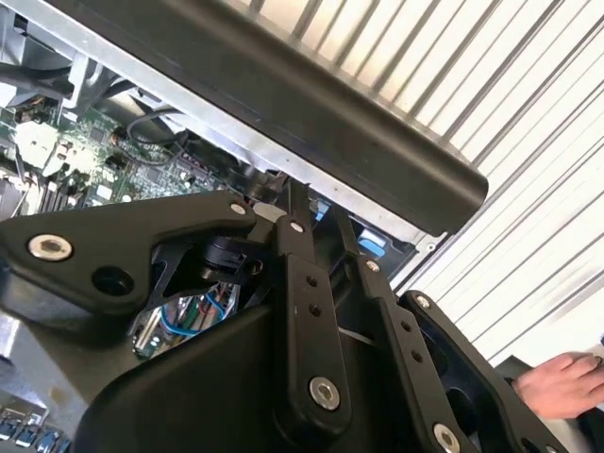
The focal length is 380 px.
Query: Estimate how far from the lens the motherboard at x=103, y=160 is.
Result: about 35.2 cm
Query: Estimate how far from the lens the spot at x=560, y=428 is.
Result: about 70.3 cm
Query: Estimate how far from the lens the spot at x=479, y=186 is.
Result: about 18.7 cm
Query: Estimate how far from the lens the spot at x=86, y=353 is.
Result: about 6.5 cm
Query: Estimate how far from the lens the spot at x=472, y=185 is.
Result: about 18.6 cm
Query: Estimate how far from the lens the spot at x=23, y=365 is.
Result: about 6.6 cm
